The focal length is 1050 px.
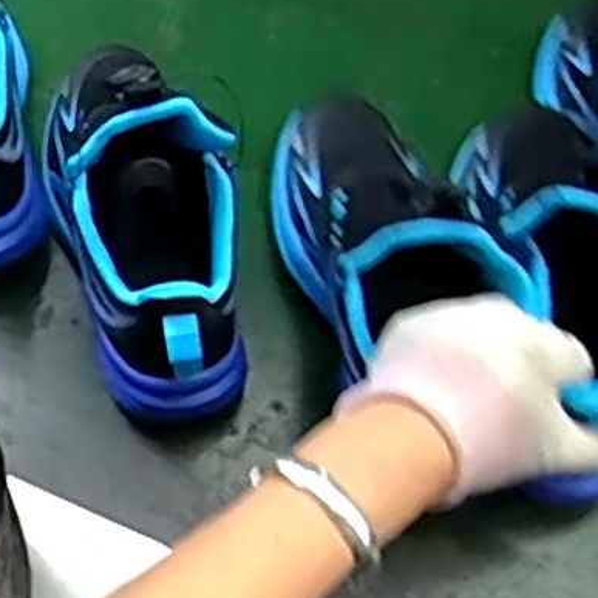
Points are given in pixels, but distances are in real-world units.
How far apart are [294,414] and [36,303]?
163 millimetres

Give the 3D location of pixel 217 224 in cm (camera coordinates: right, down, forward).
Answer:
(-4.2, -3.7, 53.4)

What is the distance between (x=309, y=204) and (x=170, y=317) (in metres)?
0.12

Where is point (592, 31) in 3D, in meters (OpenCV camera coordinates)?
(0.177, -0.162, 0.682)

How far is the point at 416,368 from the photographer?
17.40 inches

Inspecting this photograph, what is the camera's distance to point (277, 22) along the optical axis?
0.74 metres

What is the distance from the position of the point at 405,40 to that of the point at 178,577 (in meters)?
0.47

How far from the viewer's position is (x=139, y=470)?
545 mm

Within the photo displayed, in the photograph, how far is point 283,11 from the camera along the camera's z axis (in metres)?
0.75

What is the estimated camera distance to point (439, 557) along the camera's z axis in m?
0.55

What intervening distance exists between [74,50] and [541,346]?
0.42m

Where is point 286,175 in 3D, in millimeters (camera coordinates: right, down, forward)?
(-8, -67, 588)

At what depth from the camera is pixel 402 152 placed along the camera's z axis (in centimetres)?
60.3

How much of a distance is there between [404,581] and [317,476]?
6.89 inches

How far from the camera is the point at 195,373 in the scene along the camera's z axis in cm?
52.6

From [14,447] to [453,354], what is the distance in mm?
242

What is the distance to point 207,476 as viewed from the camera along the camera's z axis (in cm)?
55.6

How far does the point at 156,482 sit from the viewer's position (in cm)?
54.4
